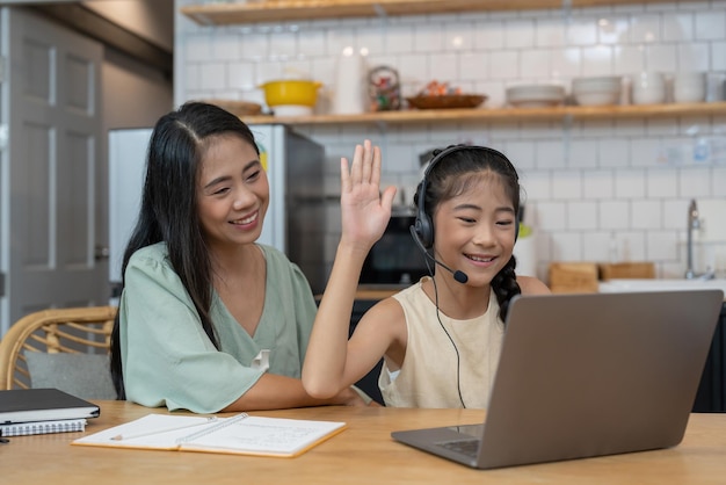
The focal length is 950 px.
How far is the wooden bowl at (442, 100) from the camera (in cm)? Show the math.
Edges: (406, 99), (485, 99)
Physical span ≈ 33.9 cm
Span in pixels = 485 − 406 = 79 px
Distance from the camera = focal length × physical span / span in pixels = 950 × 33.9 / 79 = 407.7 cm
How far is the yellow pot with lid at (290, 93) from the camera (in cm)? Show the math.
Edges: (259, 86), (321, 86)
Physical span ≈ 27.2 cm
Span in pixels = 321 − 259 = 62 px
Distance from the camera = focal length × physical span / span in pixels = 950 × 27.2 / 62 = 416.8 cm
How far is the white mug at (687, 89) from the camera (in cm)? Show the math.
Edges: (673, 87), (705, 87)
Physical span ≈ 13.1 cm
Span in pixels = 705 − 673 = 32 px
Distance from the camera = focal length × physical span / span in pixels = 950 × 13.1 / 32 = 388.9 cm
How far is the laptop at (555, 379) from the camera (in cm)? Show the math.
Edges: (392, 433), (692, 412)
Physical span ≈ 36.1 cm
Span in pixels = √((692 − 392)² + (433 − 412)²) = 301 px
Distance from the camera = focal length × physical span / span in pixels = 950 × 36.1 / 301 = 113.9 cm
